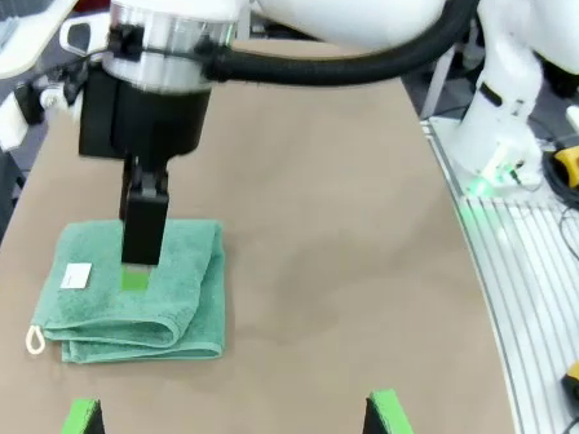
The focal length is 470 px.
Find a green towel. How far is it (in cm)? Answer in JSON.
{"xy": [173, 320], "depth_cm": 46.4}
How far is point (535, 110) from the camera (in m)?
2.394
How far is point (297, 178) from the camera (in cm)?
62.0
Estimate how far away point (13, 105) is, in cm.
29.3
